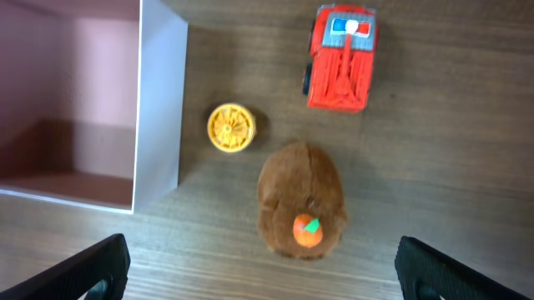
i need the depth for the brown plush at (299, 182)
In cm, please. 21.7 centimetres.
Okay, and how long is the brown plush at (299, 182)? In cm, please. 10.0 centimetres.
Which is further into the scene, the red toy truck at (344, 33) or the yellow disc at (230, 122)? The yellow disc.
